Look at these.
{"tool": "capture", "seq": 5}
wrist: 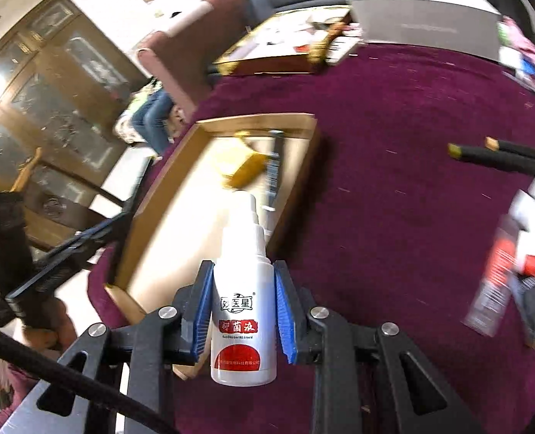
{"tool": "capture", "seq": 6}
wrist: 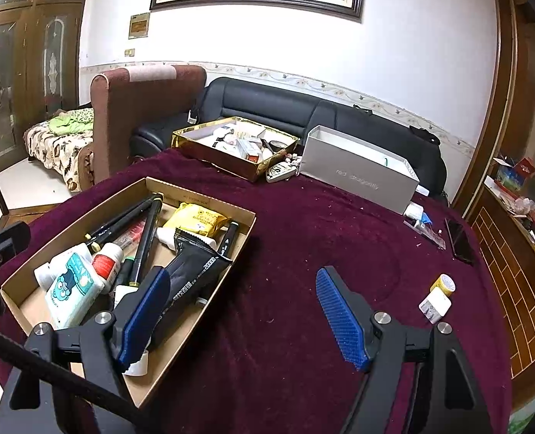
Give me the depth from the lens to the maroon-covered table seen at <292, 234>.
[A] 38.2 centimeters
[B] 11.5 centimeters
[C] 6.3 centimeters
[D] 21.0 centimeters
[A] 38.2 centimeters
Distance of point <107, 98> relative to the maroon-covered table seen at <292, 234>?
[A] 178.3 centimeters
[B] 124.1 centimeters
[B] 124.1 centimeters
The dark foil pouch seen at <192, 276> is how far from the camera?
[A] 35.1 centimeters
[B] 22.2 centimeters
[B] 22.2 centimeters
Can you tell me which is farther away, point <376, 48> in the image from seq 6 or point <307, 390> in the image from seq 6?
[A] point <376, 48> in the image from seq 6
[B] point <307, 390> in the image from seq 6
[A] point <376, 48> in the image from seq 6
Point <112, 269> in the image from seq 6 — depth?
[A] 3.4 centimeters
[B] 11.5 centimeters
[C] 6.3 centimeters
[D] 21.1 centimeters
[D] 21.1 centimeters
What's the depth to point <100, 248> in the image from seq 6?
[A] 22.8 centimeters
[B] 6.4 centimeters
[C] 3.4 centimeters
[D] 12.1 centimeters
[A] 22.8 centimeters
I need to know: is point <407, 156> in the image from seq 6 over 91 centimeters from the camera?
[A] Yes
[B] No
[A] Yes
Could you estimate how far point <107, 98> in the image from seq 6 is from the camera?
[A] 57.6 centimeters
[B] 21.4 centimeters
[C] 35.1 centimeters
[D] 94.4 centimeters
[D] 94.4 centimeters
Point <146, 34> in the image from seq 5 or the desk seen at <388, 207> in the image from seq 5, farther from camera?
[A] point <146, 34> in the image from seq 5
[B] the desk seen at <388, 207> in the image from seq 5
[A] point <146, 34> in the image from seq 5
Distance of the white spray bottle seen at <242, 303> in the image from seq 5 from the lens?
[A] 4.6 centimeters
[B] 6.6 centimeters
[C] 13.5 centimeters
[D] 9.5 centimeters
[D] 9.5 centimeters
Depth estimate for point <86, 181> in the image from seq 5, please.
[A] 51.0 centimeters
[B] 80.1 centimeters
[B] 80.1 centimeters
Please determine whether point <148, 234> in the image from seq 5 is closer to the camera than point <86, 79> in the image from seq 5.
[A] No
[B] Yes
[B] Yes
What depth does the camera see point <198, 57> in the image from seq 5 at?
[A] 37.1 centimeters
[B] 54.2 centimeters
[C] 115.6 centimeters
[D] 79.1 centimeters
[C] 115.6 centimeters
